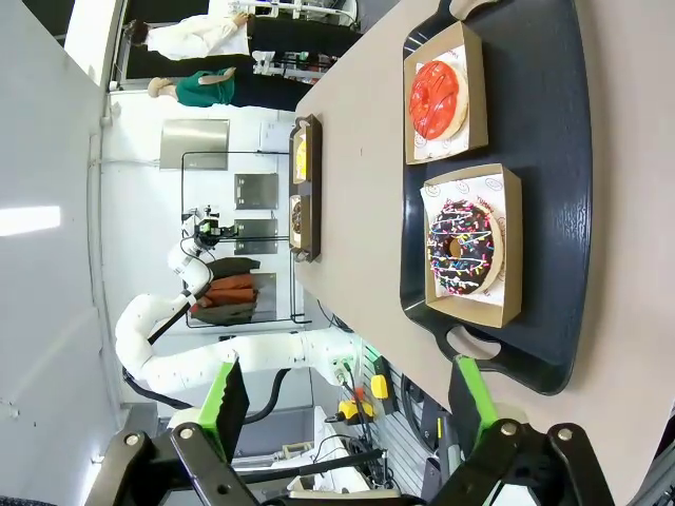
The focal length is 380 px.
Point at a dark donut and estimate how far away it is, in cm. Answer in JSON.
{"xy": [460, 229], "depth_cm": 36.8}
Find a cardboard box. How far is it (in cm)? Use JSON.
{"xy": [458, 36], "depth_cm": 34.6}
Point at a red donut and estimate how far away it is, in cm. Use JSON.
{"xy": [439, 97], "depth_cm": 38.5}
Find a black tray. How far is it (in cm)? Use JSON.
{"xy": [533, 53], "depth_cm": 28.8}
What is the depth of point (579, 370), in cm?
27.0
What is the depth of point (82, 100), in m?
3.299
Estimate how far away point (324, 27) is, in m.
2.172
